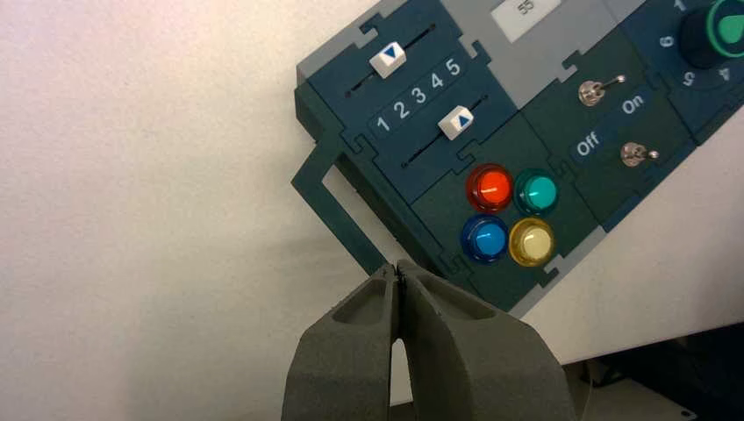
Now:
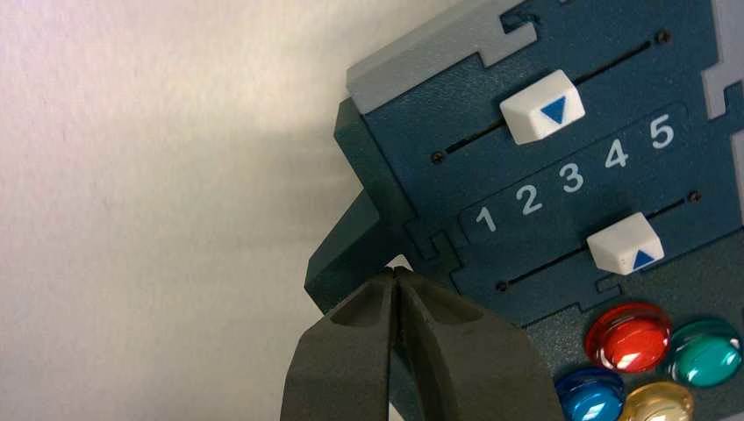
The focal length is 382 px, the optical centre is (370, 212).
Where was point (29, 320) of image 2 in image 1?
[82, 207]
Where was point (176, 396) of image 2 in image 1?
[189, 287]
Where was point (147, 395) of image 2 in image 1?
[164, 285]
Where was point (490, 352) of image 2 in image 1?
on the gripper
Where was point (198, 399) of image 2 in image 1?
[208, 289]
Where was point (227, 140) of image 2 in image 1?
[254, 66]
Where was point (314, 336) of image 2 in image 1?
on the gripper
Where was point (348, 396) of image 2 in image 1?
on the gripper
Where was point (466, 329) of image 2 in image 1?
on the gripper
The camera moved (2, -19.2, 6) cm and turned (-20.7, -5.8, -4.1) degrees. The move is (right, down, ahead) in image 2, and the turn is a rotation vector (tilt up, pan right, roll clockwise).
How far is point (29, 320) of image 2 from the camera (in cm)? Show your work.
Match in image 1: (82, 207)
Lens distortion: small
Corrected for the turn = (82, 207) rotated by (20.7, 5.8, 4.1) degrees = (125, 47)
Disparity in y = 47 - 320 = -273 px
Pixels from centre = 47 - 212 = -165 px
Depth = (focal length * move down - pixels from centre * move ahead) / disparity = (382 * (-19.2) - (-165) * 6) / (-273) = (-7334.4 - (-990)) / (-273) = -6344.4 / (-273) = 23.2 cm
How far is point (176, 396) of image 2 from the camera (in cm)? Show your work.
Match in image 1: (189, 287)
Lens distortion: small
Corrected for the turn = (189, 287) rotated by (20.7, 5.8, 4.1) degrees = (235, 136)
Disparity in y = 136 - 396 = -260 px
Pixels from centre = 136 - 212 = -76 px
Depth = (focal length * move down - pixels from centre * move ahead) / disparity = (382 * (-19.2) - (-76) * 6) / (-260) = (-7334.4 - (-456)) / (-260) = -6878.4 / (-260) = 26.5 cm
